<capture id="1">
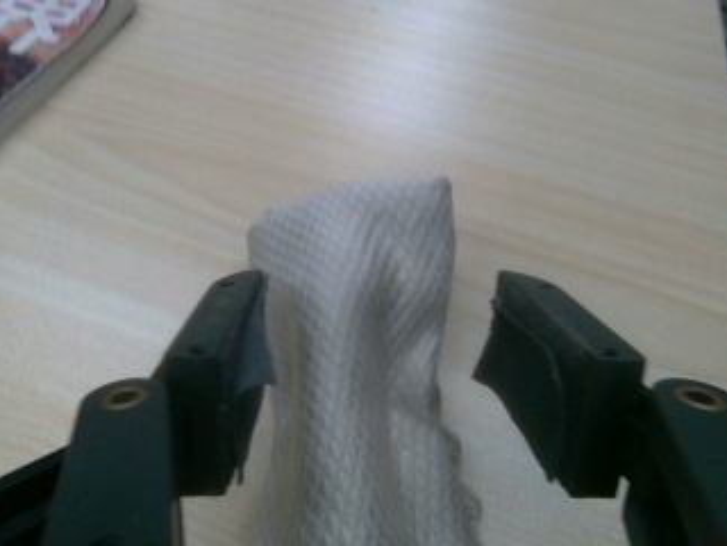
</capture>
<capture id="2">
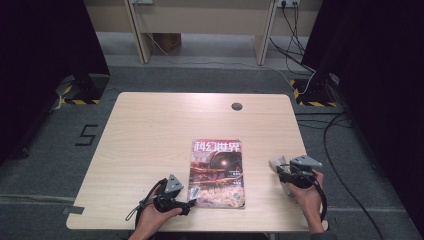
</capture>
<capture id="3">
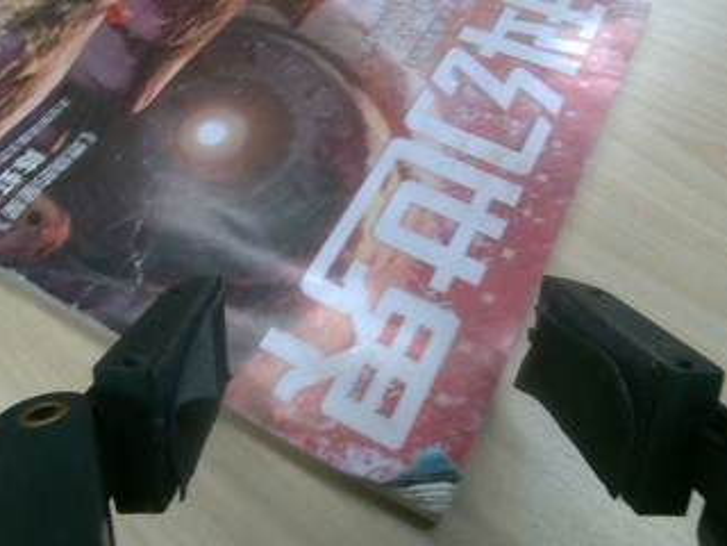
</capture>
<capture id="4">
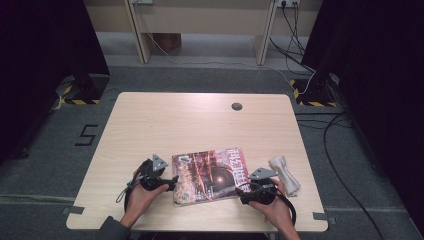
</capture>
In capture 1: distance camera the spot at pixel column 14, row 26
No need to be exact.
Estimated at 0.18 metres.
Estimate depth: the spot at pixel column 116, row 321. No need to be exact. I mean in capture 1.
About 0.13 metres.
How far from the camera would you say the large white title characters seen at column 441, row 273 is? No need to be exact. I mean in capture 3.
Maybe 0.13 metres.
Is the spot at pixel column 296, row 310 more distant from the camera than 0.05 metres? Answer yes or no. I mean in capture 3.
Yes
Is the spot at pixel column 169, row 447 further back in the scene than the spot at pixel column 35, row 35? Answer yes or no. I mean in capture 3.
No
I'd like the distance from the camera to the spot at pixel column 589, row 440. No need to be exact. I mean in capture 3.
I'd say 0.08 metres.
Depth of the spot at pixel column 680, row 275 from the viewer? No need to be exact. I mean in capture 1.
0.17 metres.
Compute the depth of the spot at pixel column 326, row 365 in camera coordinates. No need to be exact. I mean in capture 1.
0.08 metres.
